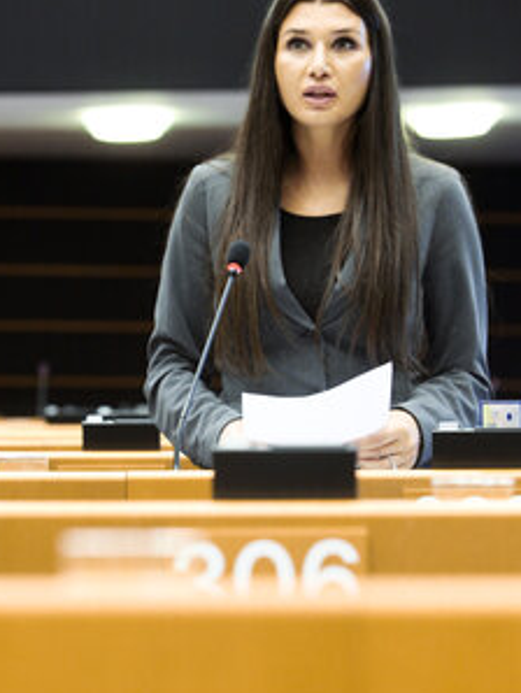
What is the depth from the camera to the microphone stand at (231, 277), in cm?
347.3
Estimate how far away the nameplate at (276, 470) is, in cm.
280.3
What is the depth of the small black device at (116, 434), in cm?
461.4
